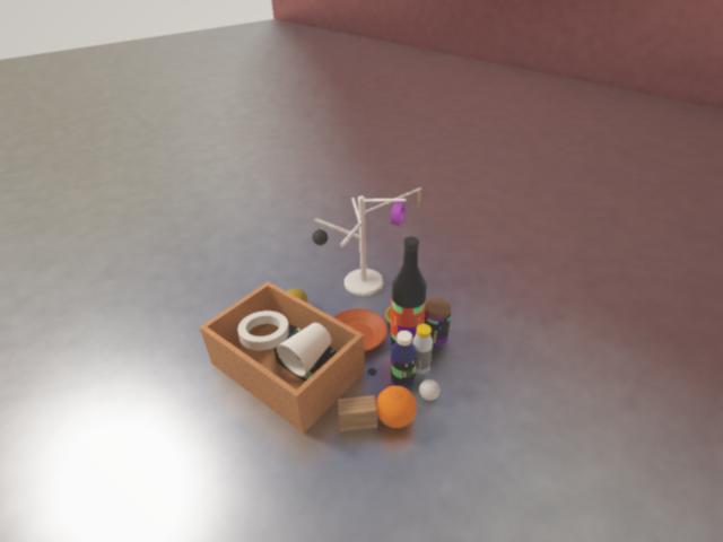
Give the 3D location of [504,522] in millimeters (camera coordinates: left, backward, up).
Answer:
(-242, -762, -426)

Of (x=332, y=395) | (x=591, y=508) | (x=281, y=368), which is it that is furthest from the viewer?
(x=281, y=368)

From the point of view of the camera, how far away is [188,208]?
65.19 inches

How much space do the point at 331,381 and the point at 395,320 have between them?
20.1cm

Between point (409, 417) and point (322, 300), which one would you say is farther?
point (322, 300)

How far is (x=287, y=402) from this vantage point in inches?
34.45

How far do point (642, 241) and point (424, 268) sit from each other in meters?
0.706

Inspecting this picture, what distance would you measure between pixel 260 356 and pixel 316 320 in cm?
17.0

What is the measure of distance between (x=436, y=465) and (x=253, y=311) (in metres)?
0.541

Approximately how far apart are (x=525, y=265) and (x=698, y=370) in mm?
482

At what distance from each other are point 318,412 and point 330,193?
38.97 inches

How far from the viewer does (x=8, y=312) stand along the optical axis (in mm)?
1222

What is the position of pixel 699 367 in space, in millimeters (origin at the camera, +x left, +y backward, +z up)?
(-761, -1011, -217)

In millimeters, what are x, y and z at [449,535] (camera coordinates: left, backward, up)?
(-145, -747, -440)

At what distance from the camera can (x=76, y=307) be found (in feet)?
4.035

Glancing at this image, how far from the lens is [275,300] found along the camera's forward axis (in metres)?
1.110

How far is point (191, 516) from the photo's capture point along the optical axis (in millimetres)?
782

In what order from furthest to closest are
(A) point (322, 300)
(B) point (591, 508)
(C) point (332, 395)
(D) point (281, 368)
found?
1. (A) point (322, 300)
2. (D) point (281, 368)
3. (C) point (332, 395)
4. (B) point (591, 508)

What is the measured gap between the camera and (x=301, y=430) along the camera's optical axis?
2.967 ft

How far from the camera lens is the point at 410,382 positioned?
98.3cm

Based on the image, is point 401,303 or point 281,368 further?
point 281,368

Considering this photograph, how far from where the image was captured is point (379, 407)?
886 millimetres
